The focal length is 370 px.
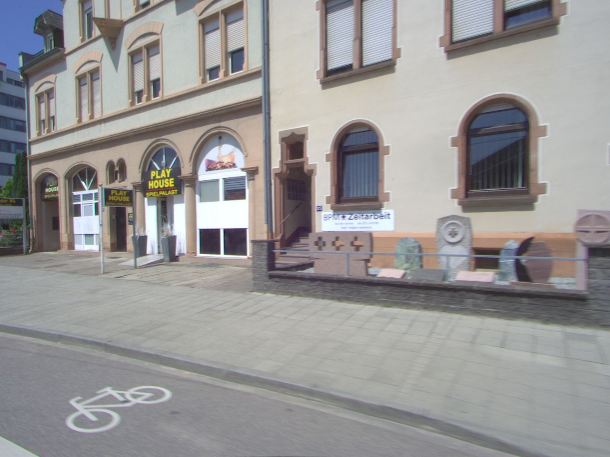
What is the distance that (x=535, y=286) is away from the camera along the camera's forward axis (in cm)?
600

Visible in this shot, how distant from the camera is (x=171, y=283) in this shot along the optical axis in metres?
9.23

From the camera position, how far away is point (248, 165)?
1153 cm

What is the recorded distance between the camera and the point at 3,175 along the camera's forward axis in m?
48.9

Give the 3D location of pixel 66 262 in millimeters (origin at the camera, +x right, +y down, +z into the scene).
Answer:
(-9000, 1251, 13555)

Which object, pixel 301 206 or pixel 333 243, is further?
pixel 301 206

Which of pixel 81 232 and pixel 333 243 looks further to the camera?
pixel 81 232

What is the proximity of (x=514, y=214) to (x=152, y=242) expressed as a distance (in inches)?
476

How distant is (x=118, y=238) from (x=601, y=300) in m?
16.1

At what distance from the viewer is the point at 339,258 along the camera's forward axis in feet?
25.5

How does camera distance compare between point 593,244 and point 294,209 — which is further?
point 294,209

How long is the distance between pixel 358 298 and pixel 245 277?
3.87 m

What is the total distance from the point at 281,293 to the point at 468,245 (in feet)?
12.0

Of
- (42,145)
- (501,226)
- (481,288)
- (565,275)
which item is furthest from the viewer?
(42,145)

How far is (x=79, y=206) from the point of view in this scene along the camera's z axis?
17873 millimetres

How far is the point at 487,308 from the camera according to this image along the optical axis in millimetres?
5524

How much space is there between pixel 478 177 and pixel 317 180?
18.4 ft

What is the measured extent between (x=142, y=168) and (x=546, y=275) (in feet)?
44.0

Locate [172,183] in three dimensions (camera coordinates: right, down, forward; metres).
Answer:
(-4.82, -1.58, 13.37)

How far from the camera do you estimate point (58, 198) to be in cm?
1847

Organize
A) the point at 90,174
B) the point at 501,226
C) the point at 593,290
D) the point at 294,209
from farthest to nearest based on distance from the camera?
the point at 90,174 > the point at 294,209 > the point at 501,226 > the point at 593,290

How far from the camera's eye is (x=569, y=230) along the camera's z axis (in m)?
7.58

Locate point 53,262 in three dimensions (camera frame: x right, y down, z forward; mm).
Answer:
(-9693, 1254, 13850)
